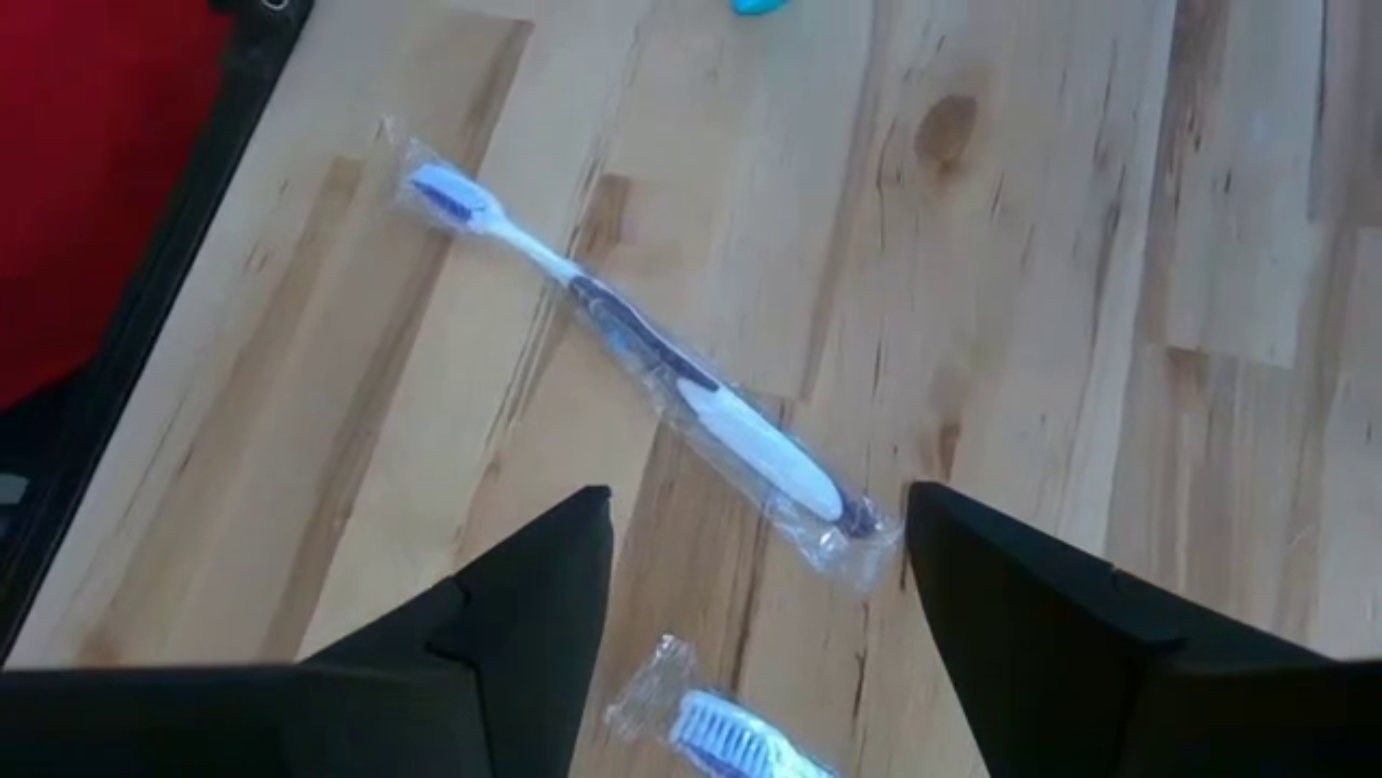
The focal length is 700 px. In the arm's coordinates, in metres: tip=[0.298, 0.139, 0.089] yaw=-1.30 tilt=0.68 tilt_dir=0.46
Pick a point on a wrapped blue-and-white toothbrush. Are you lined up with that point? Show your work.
Wrapped blue-and-white toothbrush: at (672, 379)
Where the gripper would land if lowered vertically: (794, 554)
Offset right in the picture ≈ -0.035 m
Offset up in the picture ≈ 0.052 m
Picture right, in the arm's axes = (cos(yaw), sin(yaw)) = (cos(-1.30), sin(-1.30)) = (0.267, -0.964)
Picture up, in the arm's axes = (-sin(yaw), cos(yaw)) = (0.964, 0.267)
Move = offset right × picture right + offset up × picture up = -0.035 × (0.267, -0.964) + 0.052 × (0.964, 0.267) = (0.041, 0.048) m
Goal = tip + move = (0.298, 0.139) + (0.041, 0.048) = (0.339, 0.187) m
Distance to move = √(0.041² + 0.048²) = 0.063 m
Lined up (within 0.02 m)? 0.063 ≥ 0.02, so no
